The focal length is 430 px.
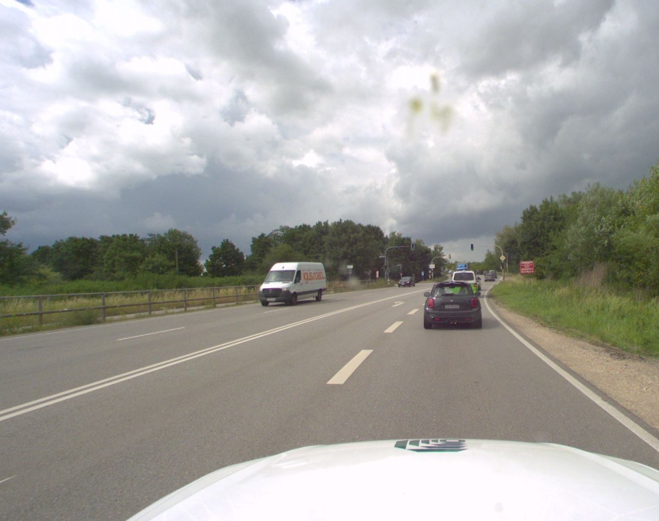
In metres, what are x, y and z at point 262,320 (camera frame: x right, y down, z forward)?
(-2.37, 2.31, 17.64)

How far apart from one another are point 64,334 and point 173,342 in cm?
520

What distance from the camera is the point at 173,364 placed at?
8.87 metres

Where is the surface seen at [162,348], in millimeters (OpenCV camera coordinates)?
(-3723, 2050, 11195)

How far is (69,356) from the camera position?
10.5m

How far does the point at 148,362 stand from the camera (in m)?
9.16

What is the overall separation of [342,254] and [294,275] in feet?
116

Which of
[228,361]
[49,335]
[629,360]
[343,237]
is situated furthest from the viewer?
[343,237]

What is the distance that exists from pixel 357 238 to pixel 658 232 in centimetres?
5202

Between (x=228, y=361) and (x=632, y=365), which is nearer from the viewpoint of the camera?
(x=632, y=365)

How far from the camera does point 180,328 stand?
16.0 metres

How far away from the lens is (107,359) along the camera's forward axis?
32.9 ft

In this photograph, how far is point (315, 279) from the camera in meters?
30.0

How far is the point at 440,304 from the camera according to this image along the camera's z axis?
1186 centimetres

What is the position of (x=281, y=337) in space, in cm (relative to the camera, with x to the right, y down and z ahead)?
(-115, 205, 1212)

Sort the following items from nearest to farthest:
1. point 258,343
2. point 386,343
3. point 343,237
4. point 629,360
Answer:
point 629,360
point 386,343
point 258,343
point 343,237

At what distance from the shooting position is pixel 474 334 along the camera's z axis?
10862mm

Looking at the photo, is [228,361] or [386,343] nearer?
[228,361]

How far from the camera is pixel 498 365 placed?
22.8 ft

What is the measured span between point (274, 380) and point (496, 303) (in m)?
19.0

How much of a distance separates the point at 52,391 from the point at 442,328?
897cm

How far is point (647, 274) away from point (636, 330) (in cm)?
961

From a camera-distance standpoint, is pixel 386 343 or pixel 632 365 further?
pixel 386 343
